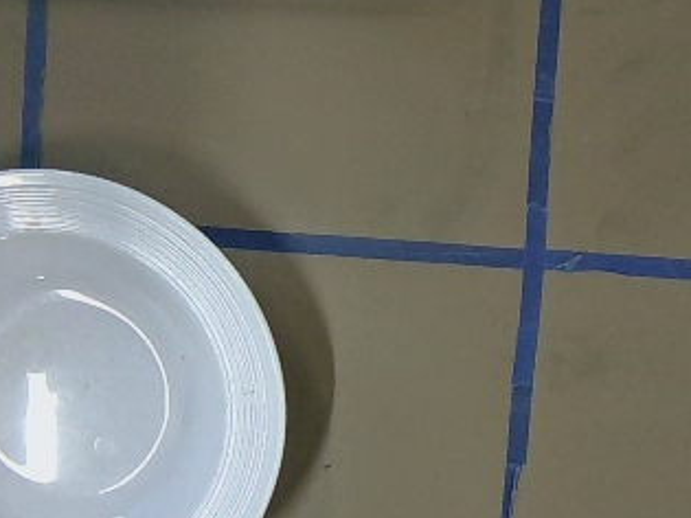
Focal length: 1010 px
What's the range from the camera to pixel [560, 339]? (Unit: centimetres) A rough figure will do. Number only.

49

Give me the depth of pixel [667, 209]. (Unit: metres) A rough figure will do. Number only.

0.48

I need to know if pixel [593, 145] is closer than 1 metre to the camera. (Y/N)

Y

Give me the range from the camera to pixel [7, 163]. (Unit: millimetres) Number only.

519

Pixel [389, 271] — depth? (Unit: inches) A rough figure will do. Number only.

20

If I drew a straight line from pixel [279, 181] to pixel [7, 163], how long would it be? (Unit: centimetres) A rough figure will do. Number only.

13

